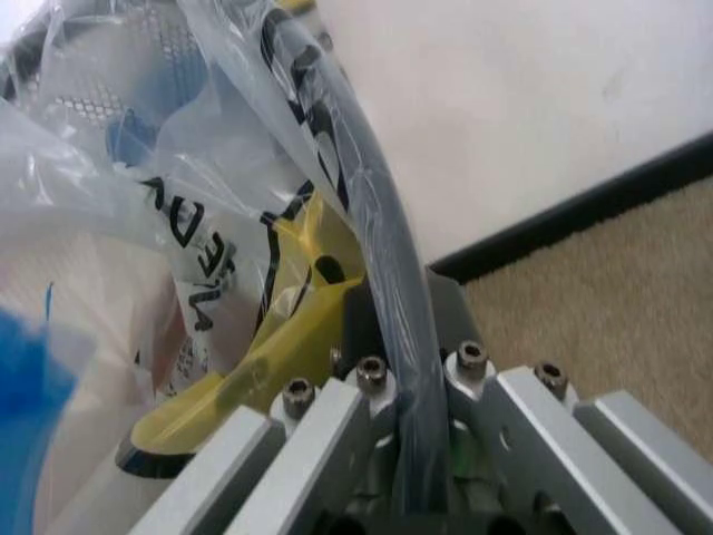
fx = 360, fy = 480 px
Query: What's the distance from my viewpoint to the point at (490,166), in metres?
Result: The point at (490,166) sits about 0.464 m away.
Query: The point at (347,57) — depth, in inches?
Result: Maybe 15.5 in.
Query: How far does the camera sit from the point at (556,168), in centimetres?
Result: 46.7 cm, roughly.
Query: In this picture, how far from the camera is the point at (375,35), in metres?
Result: Roughly 0.383 m from the viewpoint.
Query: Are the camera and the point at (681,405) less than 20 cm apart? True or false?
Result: false
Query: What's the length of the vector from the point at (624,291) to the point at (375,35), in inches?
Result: I'd say 15.0 in.
